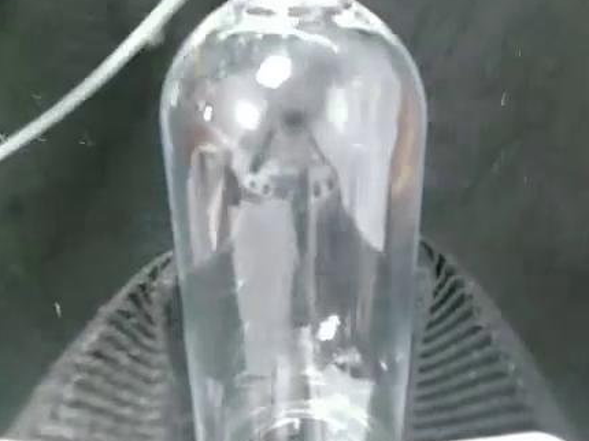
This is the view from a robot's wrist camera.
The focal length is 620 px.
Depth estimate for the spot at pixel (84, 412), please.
4.4 in
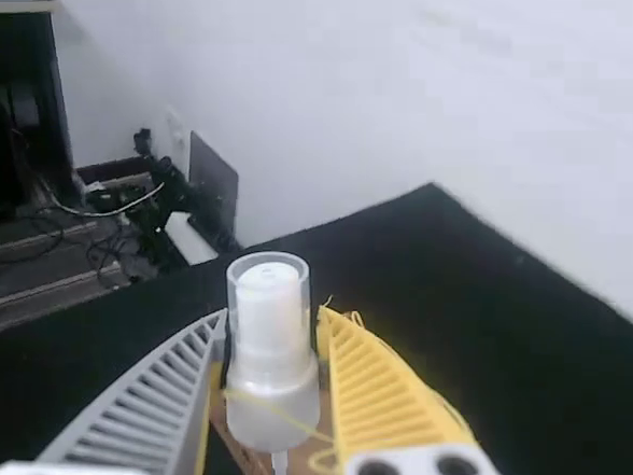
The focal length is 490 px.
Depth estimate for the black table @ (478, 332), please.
22.3 in
